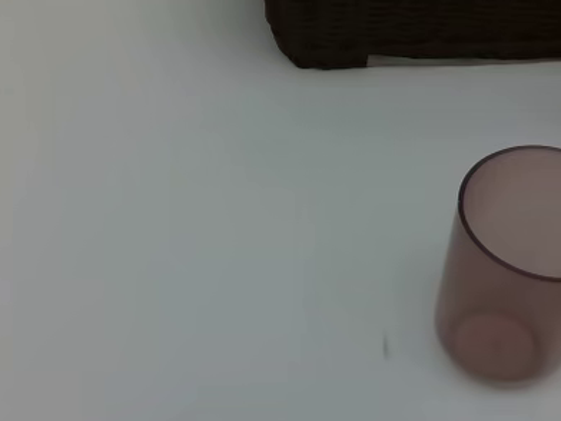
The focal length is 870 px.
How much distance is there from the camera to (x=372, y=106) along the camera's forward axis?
0.515 m

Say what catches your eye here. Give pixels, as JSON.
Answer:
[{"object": "cup", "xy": [530, 265]}]

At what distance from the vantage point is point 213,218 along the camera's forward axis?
46.2 centimetres

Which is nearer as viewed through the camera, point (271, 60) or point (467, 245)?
point (467, 245)

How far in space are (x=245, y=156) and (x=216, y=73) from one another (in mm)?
70

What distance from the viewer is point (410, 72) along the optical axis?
1.752 feet

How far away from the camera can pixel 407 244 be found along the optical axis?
1.481 feet

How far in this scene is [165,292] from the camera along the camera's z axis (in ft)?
1.417

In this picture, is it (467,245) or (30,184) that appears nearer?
(467,245)

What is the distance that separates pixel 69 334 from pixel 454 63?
0.930 ft

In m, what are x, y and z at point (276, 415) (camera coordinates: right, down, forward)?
(-0.002, 0.093, 0.389)

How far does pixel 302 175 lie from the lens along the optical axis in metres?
0.482

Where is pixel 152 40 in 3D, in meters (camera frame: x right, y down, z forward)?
(-0.080, -0.105, 0.551)

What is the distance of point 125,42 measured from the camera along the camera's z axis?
1.804 ft

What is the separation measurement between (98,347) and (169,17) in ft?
0.794

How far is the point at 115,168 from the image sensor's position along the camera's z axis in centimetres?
48.4

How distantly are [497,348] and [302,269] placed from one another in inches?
4.47

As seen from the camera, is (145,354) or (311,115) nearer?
(145,354)
